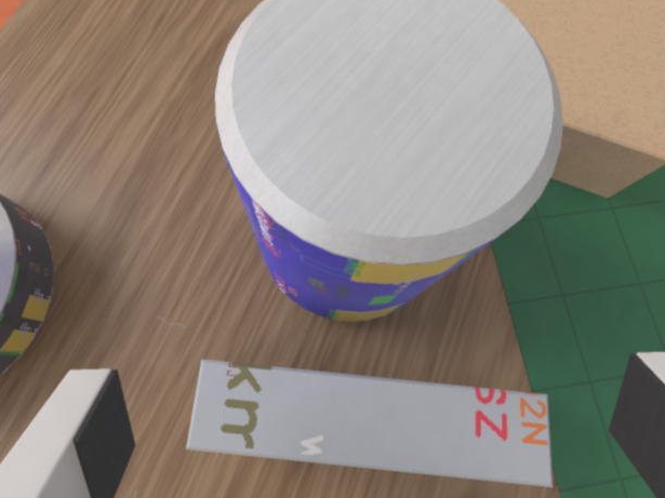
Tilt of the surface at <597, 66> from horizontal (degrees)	0
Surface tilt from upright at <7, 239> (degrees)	44
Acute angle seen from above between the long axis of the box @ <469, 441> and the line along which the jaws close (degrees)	7
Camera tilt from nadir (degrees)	15
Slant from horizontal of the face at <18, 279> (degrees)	89
